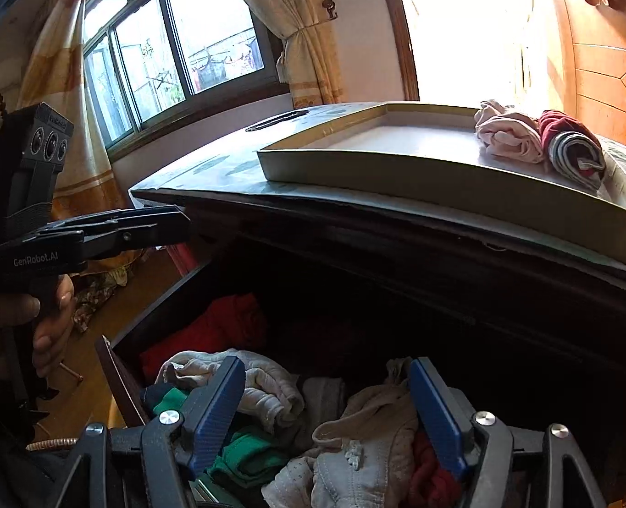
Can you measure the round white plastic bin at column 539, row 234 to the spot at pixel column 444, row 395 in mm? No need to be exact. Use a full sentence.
I don't see the round white plastic bin anywhere in the frame.
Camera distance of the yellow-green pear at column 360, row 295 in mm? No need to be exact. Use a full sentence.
I don't see the yellow-green pear anywhere in the frame.
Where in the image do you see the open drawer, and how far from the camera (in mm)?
column 113, row 360, 201 mm
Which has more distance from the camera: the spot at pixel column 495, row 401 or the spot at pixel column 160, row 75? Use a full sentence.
Of the spot at pixel column 160, row 75 and the spot at pixel column 495, row 401, the more remote from the camera is the spot at pixel column 160, row 75.
